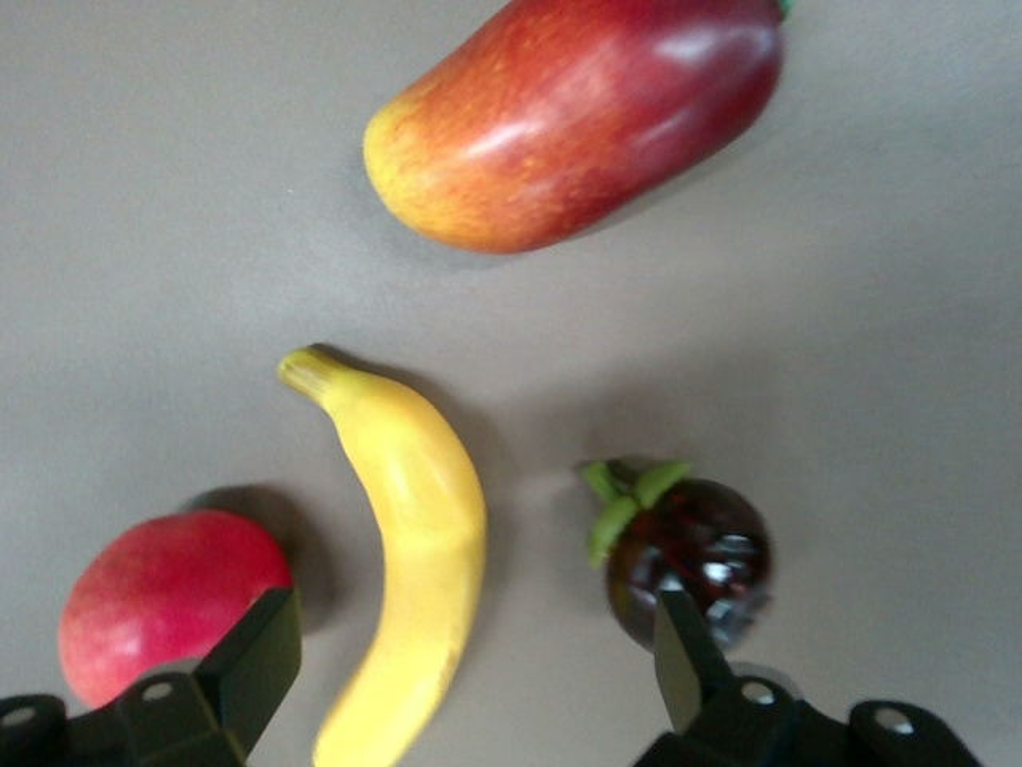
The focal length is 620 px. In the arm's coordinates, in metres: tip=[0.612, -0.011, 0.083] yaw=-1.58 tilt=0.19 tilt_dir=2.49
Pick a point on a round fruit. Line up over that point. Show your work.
Round fruit: at (673, 531)
Where the gripper would land: (514, 494)
Gap right in the picture ≈ 0.056 m
Gap up in the picture ≈ 0.009 m (measured parallel to the ground, though from here the point appears below the landing spot)
Picture right, in the arm's axes = (cos(yaw), sin(yaw)) = (cos(-1.58), sin(-1.58)) = (-0.009, -1.000)
Picture up, in the arm's axes = (-sin(yaw), cos(yaw)) = (1.000, -0.009)
Move = gap right * picture right + gap up * picture up = 0.056 * (-0.009, -1.000) + 0.009 * (1.000, -0.009) = (0.008, -0.056) m
New position = tip + move = (0.612, -0.011) + (0.008, -0.056) = (0.620, -0.067) m
Distance to move = sqrt(0.008^2 + (-0.056)^2) = 0.057 m
Lined up before the move (within 0.02 m)? 0.057 >= 0.02, so no
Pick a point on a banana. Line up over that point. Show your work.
Banana: at (409, 459)
Where the gripper would land: (514, 494)
Gap right in the picture ≈ -0.032 m
Gap up in the picture ≈ 0.026 m
Picture right, in the arm's axes = (cos(yaw), sin(yaw)) = (cos(-1.58), sin(-1.58)) = (-0.009, -1.000)
Picture up, in the arm's axes = (-sin(yaw), cos(yaw)) = (1.000, -0.009)
Move = gap right * picture right + gap up * picture up = -0.032 * (-0.009, -1.000) + 0.026 * (1.000, -0.009) = (0.026, 0.032) m
New position = tip + move = (0.612, -0.011) + (0.026, 0.032) = (0.638, 0.021) m
Distance to move = sqrt(0.026^2 + 0.032^2) = 0.041 m
Lined up before the move (within 0.02 m)? 0.041 >= 0.02, so no
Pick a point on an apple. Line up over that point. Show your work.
Apple: at (162, 595)
Where the gripper would land: (514, 494)
Gap right in the picture ≈ -0.112 m
Gap up in the picture ≈ -0.014 m
Picture right, in the arm's axes = (cos(yaw), sin(yaw)) = (cos(-1.58), sin(-1.58)) = (-0.009, -1.000)
Picture up, in the arm's axes = (-sin(yaw), cos(yaw)) = (1.000, -0.009)
Move = gap right * picture right + gap up * picture up = -0.112 * (-0.009, -1.000) + (-0.014) * (1.000, -0.009) = (-0.013, 0.112) m
New position = tip + move = (0.612, -0.011) + (-0.013, 0.112) = (0.599, 0.101) m
Distance to move = sqrt((-0.013)^2 + 0.112^2) = 0.113 m
Lined up before the move (within 0.02 m)? 0.113 >= 0.02, so no
